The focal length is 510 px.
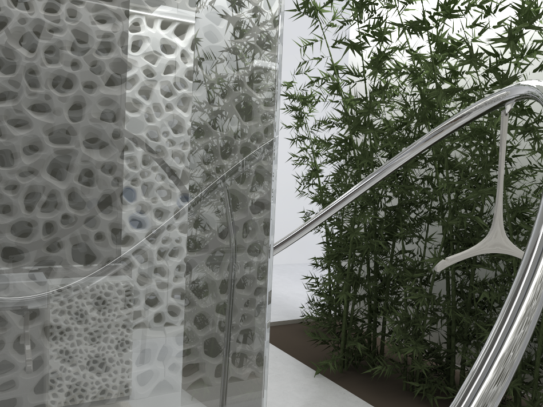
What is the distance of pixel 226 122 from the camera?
1572 mm

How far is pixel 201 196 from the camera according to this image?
155 centimetres

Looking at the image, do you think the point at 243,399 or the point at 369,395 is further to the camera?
the point at 369,395

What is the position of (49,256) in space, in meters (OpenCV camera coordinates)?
(-0.59, 0.14, 1.35)

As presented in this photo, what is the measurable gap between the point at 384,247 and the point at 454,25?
2.26 m

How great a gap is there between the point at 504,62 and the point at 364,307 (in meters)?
3.24

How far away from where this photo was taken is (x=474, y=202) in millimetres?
3647

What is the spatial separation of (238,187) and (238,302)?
369 millimetres

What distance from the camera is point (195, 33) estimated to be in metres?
1.51

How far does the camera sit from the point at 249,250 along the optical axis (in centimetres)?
164

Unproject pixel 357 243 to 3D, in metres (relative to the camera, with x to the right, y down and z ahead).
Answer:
(0.77, 0.35, 4.52)

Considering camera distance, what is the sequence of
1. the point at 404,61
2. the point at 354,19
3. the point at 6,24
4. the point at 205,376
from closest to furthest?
the point at 6,24
the point at 205,376
the point at 354,19
the point at 404,61

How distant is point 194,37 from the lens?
59.3 inches

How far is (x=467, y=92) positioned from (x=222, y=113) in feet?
9.75

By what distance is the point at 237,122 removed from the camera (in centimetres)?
159

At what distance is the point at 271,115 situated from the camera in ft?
5.41

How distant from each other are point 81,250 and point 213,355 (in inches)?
20.8

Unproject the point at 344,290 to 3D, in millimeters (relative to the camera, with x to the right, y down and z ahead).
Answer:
(586, 699, 4055)

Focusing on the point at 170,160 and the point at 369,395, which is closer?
the point at 170,160

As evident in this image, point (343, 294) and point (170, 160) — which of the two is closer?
point (170, 160)

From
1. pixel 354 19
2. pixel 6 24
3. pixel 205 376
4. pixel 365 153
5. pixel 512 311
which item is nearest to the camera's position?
pixel 512 311

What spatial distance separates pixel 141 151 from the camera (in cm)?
145

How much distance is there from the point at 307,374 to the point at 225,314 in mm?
2881
